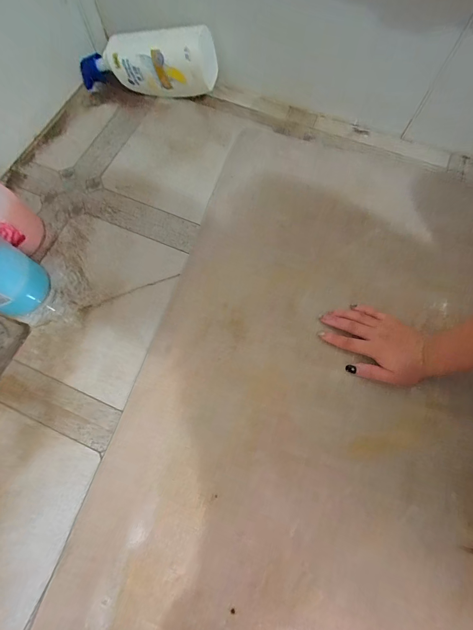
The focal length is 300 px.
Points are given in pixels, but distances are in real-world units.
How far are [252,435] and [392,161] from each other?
0.51m

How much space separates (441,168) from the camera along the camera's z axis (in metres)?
0.53

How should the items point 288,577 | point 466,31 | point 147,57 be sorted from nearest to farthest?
point 288,577 → point 466,31 → point 147,57

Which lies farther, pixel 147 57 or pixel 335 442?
pixel 147 57

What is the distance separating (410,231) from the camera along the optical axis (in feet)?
1.60

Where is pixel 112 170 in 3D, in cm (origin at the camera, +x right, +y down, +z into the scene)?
(-21.8, -25.4, 53.0)

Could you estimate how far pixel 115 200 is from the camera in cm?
50.7

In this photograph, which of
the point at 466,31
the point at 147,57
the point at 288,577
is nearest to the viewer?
the point at 288,577

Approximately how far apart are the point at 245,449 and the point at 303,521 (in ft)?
0.33

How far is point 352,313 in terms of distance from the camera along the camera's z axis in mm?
426

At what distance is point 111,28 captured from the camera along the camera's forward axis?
2.170 ft

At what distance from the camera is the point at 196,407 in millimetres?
393

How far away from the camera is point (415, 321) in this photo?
1.347 feet

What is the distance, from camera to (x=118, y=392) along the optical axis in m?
0.40

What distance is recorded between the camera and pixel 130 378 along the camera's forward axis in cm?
40.8

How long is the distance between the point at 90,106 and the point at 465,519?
0.89 m

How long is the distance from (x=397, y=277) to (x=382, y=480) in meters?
0.28

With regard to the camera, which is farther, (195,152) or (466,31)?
(195,152)

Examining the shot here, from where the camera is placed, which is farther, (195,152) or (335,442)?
(195,152)

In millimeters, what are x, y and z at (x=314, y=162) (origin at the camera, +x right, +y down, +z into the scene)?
(134, -263, 519)

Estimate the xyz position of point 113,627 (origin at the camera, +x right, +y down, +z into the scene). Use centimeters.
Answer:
(-13.1, 33.3, 32.0)

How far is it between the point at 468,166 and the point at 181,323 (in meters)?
0.56

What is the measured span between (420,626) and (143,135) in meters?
0.81
